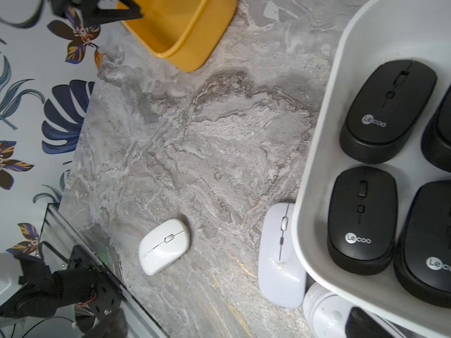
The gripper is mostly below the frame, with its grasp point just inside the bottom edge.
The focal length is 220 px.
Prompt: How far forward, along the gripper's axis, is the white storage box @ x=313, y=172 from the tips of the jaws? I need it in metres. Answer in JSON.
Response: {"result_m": 0.131}

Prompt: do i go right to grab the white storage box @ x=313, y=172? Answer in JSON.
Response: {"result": true}

